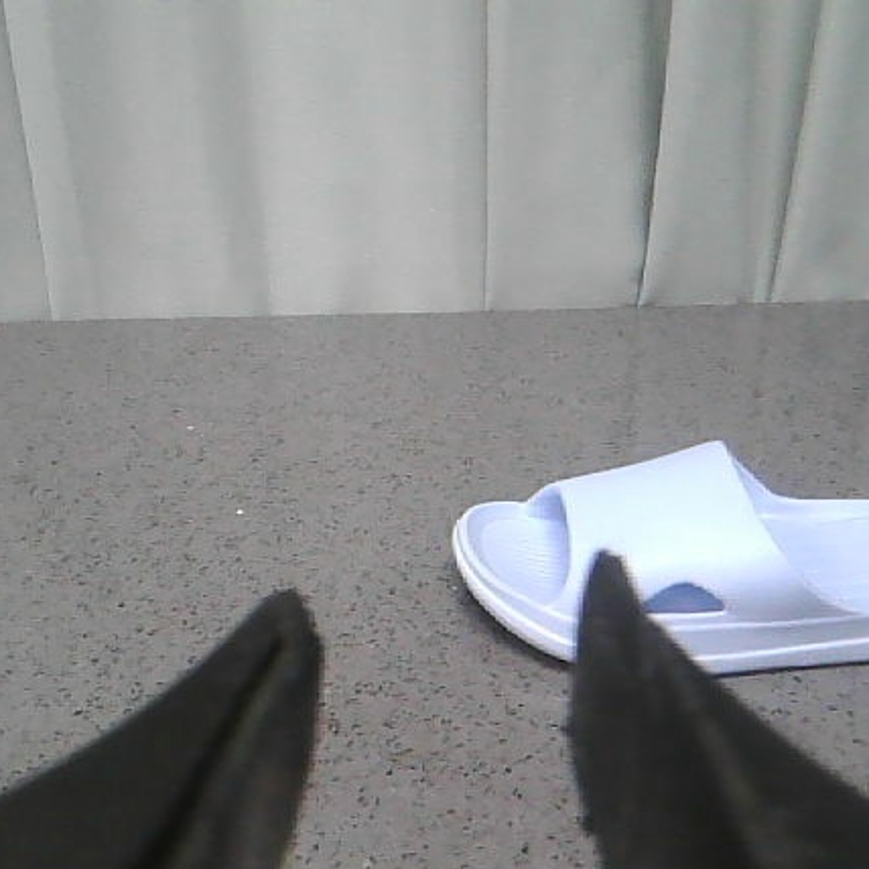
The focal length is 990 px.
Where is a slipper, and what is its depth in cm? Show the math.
Position in the image: (762, 579)
Edge pixels: (731, 456), (750, 669)
Size in the image = √((750 - 731)² + (669 - 456)²) = 214 px
True size ≈ 8.5 cm
Distance = focal length × true size / size in the image = 990 × 8.5 / 214 = 39.3 cm
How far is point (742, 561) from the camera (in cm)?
37.6
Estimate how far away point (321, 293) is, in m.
0.735
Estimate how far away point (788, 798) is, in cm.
7.9
